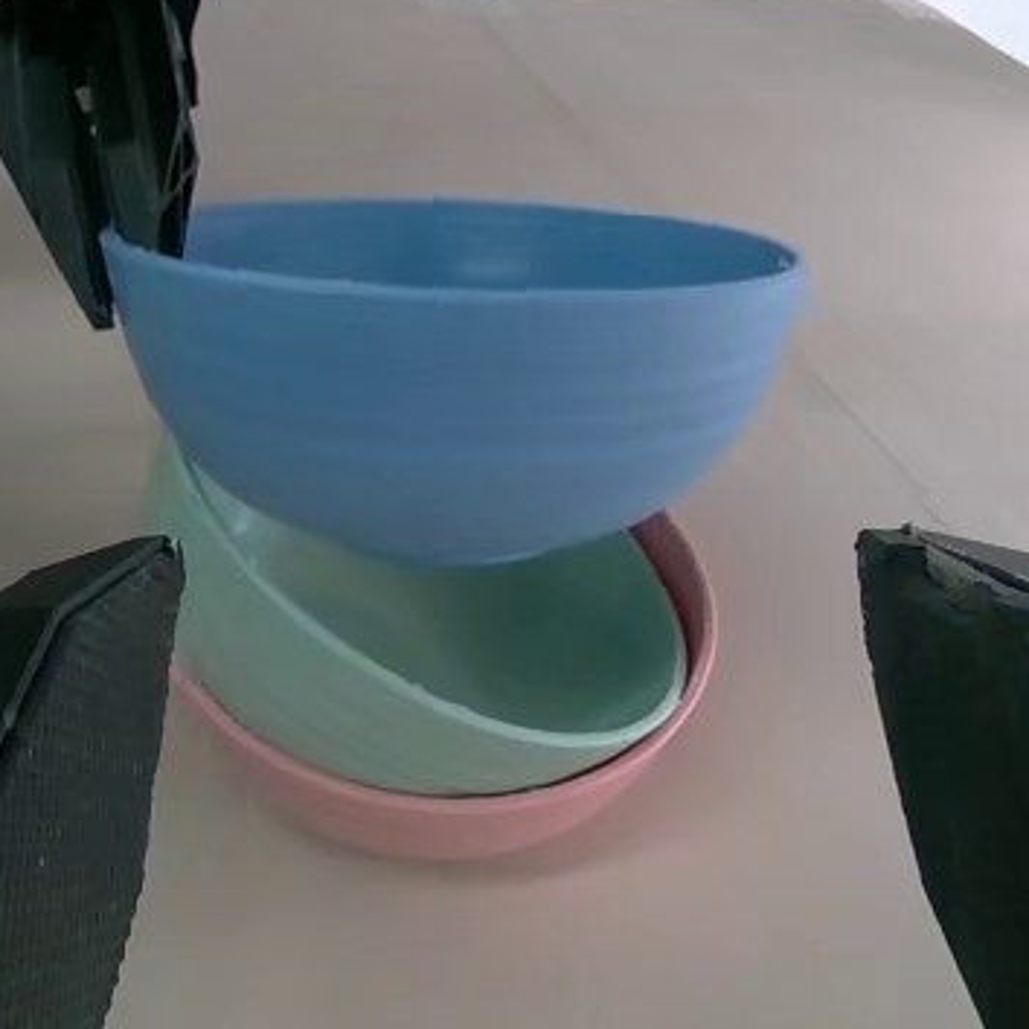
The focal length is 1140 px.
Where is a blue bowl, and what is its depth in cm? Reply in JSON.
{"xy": [428, 382], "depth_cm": 17.4}
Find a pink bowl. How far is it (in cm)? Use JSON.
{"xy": [385, 824], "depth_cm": 23.8}
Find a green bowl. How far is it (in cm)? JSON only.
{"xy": [327, 687], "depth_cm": 22.0}
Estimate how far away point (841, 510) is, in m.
0.389
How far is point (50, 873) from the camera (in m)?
0.069
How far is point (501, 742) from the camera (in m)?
0.216
